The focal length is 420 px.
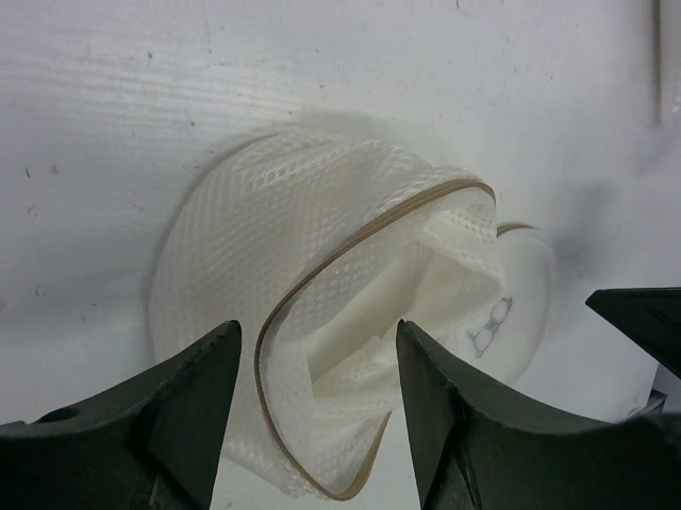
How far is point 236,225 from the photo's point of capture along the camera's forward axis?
0.182m

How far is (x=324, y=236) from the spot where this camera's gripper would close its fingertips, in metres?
0.056

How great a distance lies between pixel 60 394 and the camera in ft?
0.547

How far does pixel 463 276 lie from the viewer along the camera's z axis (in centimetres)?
24.3

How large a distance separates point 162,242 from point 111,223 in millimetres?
21

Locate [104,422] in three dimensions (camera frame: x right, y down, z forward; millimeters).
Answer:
(-38, 25, 64)

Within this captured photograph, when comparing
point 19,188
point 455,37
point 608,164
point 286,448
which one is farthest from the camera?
point 608,164

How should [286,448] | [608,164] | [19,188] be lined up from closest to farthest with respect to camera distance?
[19,188] < [286,448] < [608,164]

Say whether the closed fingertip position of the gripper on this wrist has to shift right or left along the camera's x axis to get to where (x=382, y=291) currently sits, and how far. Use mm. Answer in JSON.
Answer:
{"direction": "right", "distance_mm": 29}

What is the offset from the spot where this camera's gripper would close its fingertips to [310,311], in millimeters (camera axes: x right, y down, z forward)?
(-8, -1, 36)

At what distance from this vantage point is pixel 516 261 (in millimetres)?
329

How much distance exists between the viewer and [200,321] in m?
0.184

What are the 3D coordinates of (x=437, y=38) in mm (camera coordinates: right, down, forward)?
(50, -122, 228)

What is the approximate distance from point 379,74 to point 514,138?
0.125 meters

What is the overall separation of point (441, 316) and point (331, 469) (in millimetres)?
108

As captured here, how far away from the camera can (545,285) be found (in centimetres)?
36.4

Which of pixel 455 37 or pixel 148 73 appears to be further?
pixel 455 37

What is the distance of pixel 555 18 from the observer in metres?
0.280

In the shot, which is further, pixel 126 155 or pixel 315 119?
pixel 315 119

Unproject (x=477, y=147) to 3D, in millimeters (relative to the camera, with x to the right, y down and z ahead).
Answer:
(84, -72, 268)

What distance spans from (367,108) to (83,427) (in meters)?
0.191

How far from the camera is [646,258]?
482 millimetres

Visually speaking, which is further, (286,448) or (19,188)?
(286,448)

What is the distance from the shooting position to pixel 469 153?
0.872ft

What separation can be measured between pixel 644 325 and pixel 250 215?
0.273 m

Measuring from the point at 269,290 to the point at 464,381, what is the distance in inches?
4.71

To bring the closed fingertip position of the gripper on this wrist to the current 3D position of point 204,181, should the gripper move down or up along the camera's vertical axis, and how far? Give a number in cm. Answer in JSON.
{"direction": "up", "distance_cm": 5.7}
